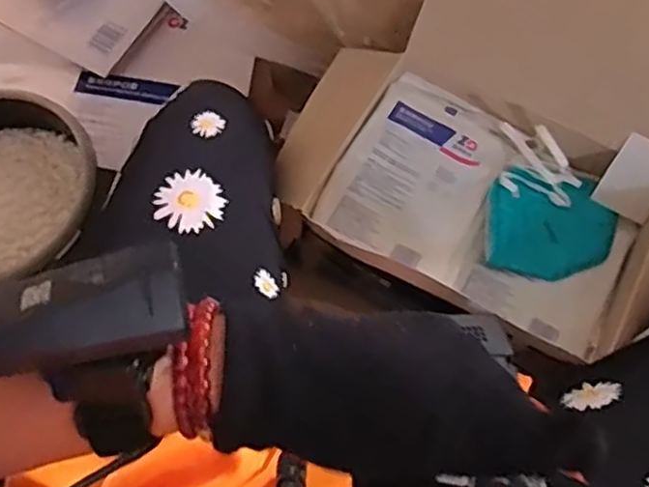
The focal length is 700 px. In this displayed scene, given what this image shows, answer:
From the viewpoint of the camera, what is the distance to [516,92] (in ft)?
2.032

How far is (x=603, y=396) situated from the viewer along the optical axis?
0.486 meters

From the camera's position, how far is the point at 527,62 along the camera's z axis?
1.972 ft

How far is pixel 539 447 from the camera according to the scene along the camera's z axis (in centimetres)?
25.7

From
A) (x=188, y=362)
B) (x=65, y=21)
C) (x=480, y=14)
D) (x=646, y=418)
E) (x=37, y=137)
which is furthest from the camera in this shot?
(x=65, y=21)

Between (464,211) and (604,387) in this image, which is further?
(464,211)

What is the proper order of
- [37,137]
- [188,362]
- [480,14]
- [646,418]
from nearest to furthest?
[188,362] < [646,418] < [480,14] < [37,137]

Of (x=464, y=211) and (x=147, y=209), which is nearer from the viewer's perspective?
(x=147, y=209)

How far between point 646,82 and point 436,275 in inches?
9.10

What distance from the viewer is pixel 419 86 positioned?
2.173 ft

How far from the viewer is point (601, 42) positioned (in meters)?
0.563

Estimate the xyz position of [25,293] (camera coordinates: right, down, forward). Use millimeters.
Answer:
(-105, 17, 247)

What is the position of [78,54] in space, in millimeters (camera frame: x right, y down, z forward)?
(-361, -278, 1005)

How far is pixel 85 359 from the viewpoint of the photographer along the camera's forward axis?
247 mm

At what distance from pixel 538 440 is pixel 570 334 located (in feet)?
1.120

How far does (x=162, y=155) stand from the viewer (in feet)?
1.722

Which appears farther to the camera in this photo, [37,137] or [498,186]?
[37,137]

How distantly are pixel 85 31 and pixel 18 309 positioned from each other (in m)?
0.880

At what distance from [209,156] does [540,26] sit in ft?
0.977

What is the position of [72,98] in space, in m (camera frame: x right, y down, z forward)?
(-0.367, -0.212, 1.001)

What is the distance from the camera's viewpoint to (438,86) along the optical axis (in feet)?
2.138

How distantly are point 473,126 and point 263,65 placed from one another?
0.542 m
